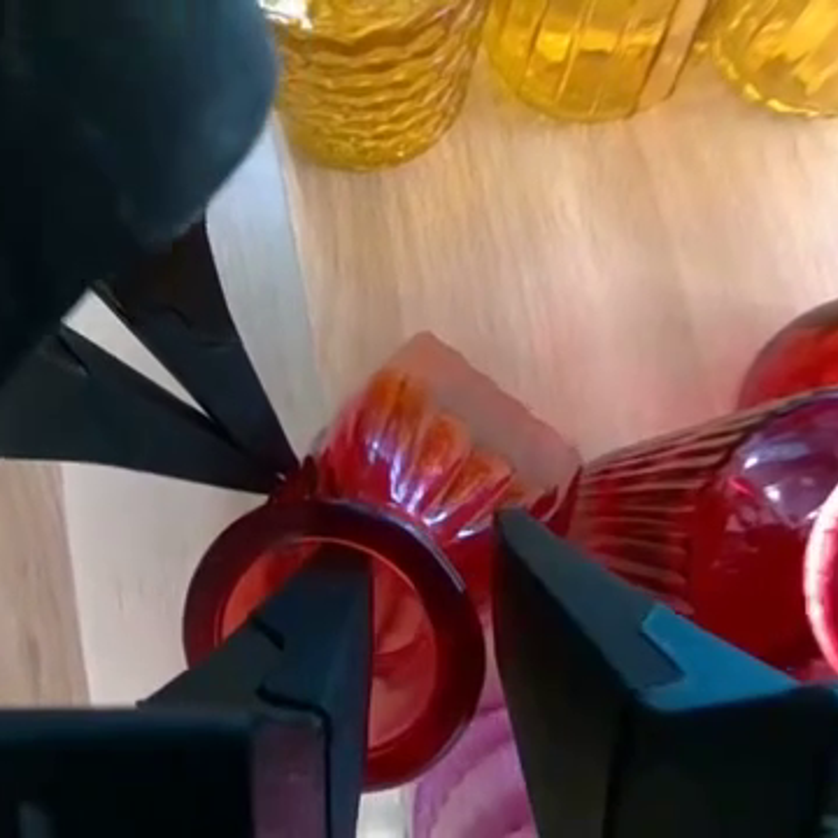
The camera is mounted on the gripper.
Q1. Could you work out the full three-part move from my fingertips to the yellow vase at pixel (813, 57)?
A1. Roughly 11 cm right, 7 cm up and 12 cm forward.

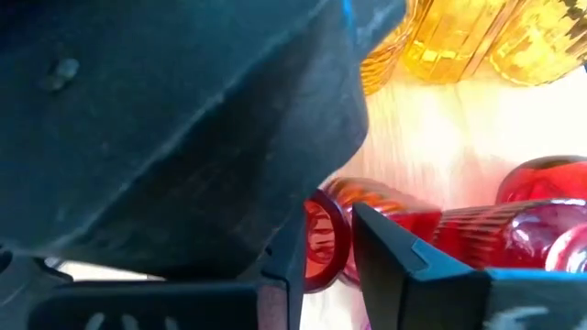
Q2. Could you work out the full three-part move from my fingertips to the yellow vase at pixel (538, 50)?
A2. Roughly 14 cm right, 6 cm up and 11 cm forward.

